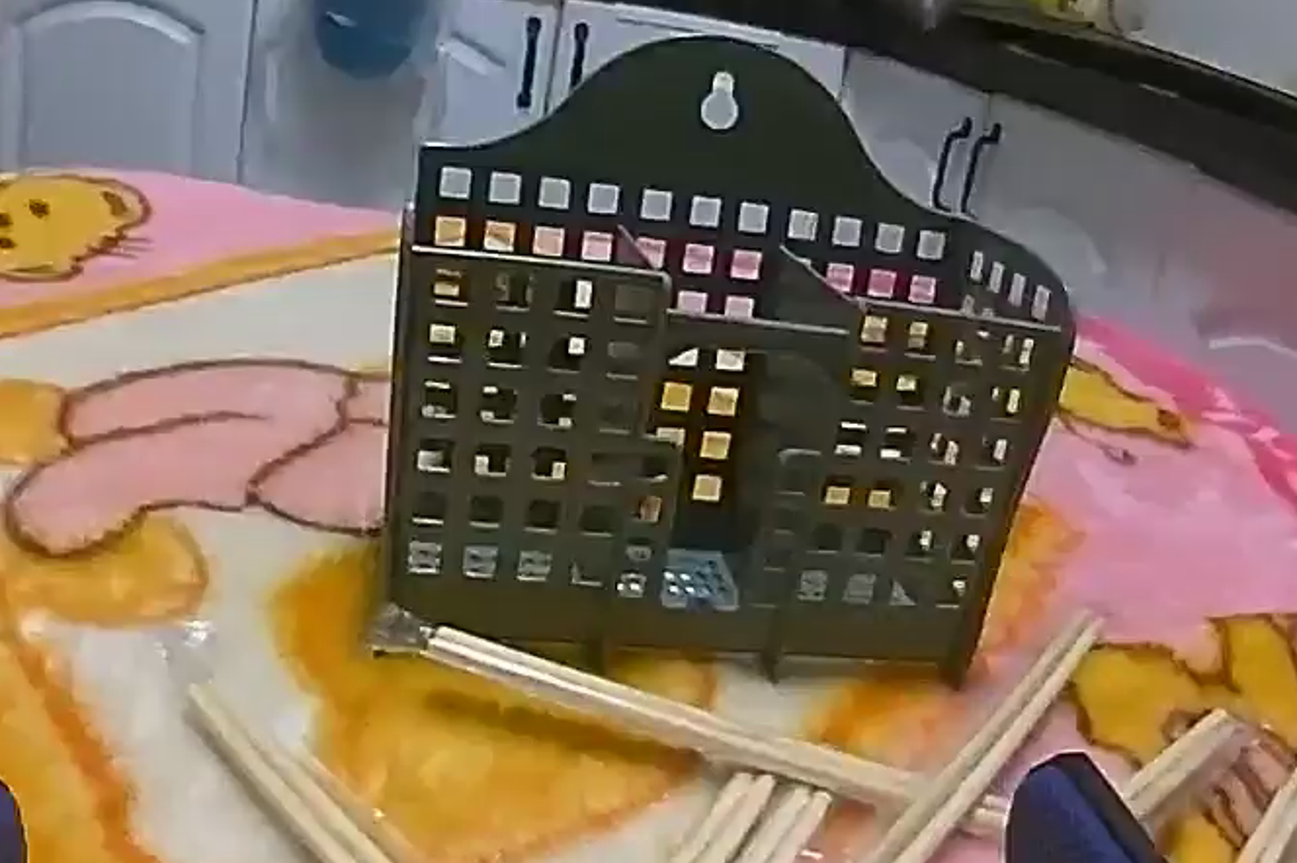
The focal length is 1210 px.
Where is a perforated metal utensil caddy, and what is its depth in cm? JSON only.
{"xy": [795, 461], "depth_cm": 30.4}
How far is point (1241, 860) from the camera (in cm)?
25.7
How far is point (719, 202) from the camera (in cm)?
34.8
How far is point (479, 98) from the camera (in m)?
1.59
